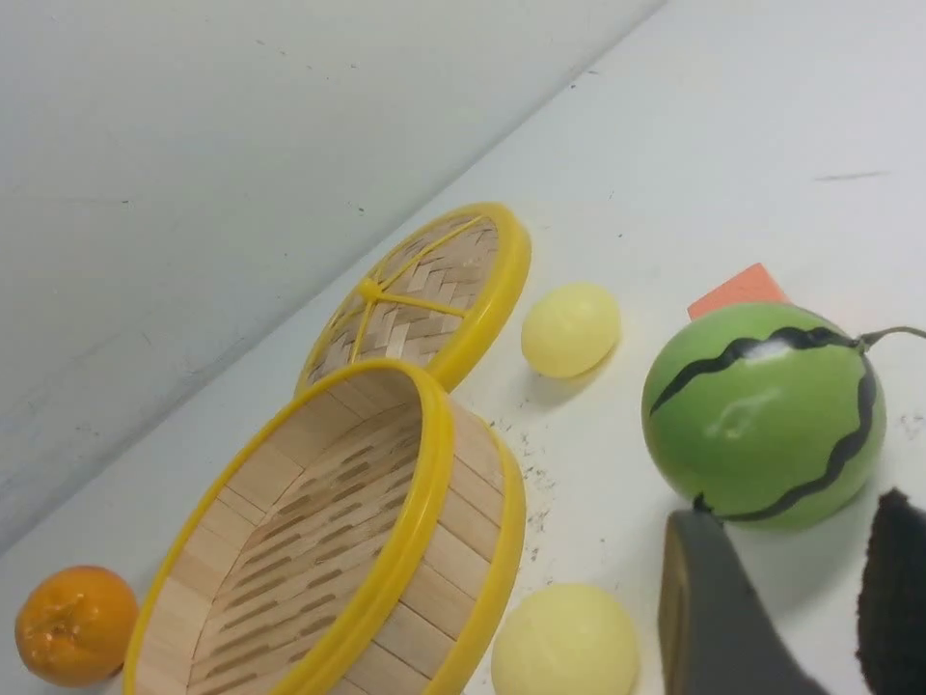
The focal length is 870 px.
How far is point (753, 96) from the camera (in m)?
0.510
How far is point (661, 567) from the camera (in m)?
0.336
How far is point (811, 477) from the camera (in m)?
0.264
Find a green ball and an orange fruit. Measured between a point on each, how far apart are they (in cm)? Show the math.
Green ball: pixel (765, 416), depth ≈ 26.2 cm
Orange fruit: pixel (75, 621), depth ≈ 58.5 cm
Offset across the image ≈ 37.6 cm
Depth offset = 58.5 - 26.2 = 32.3 cm
Total distance = √(offset across the image² + depth offset²) = √(37.6² + 32.3²) = 49.6 cm
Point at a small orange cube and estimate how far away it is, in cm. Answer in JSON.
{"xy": [752, 286], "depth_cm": 34.8}
